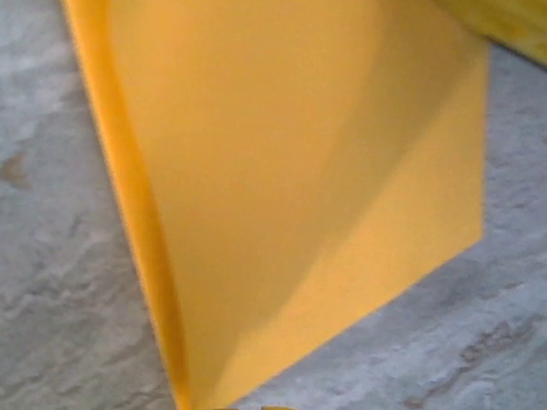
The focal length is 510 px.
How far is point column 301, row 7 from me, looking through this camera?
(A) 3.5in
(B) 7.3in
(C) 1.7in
A
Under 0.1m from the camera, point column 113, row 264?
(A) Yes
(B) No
A
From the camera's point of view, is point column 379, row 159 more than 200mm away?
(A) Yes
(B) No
B
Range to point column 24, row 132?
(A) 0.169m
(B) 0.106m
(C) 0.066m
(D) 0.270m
C
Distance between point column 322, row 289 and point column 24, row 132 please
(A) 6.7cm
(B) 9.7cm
A
